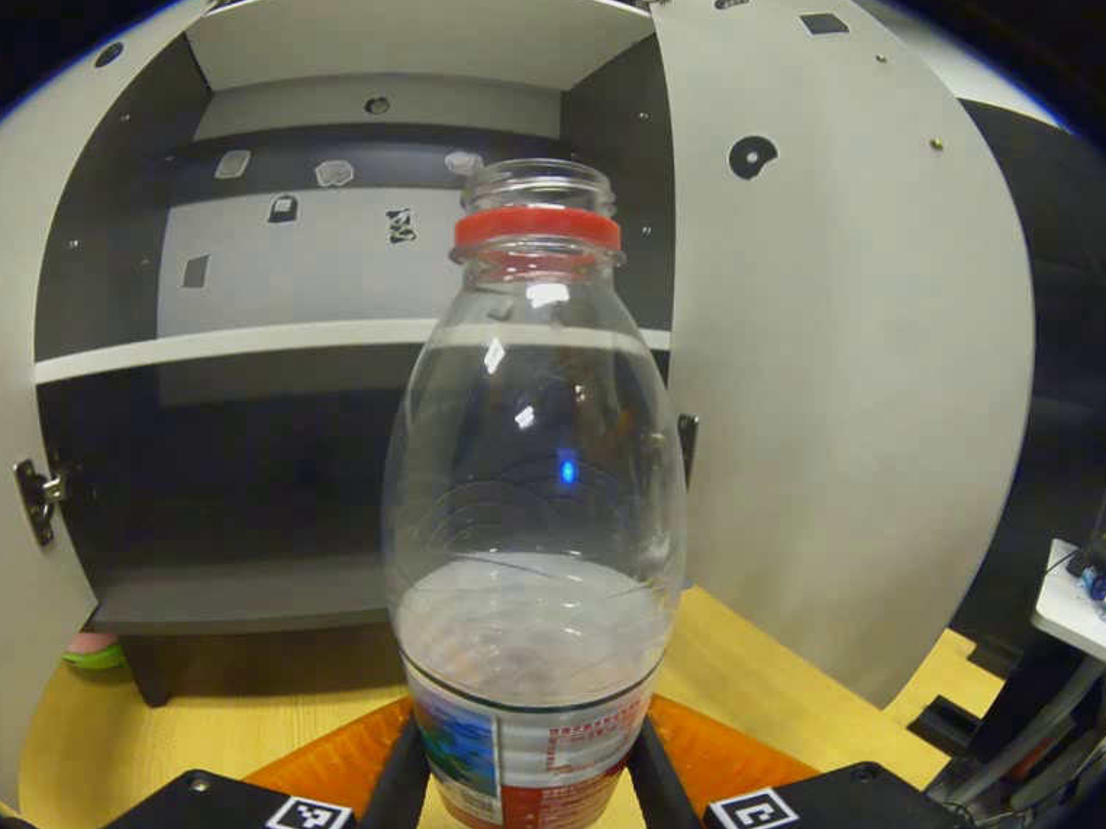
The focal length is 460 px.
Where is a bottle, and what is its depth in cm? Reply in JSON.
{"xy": [534, 476], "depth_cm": 7.4}
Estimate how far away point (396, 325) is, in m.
0.25
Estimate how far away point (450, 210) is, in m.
0.47
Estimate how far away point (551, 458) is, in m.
0.07
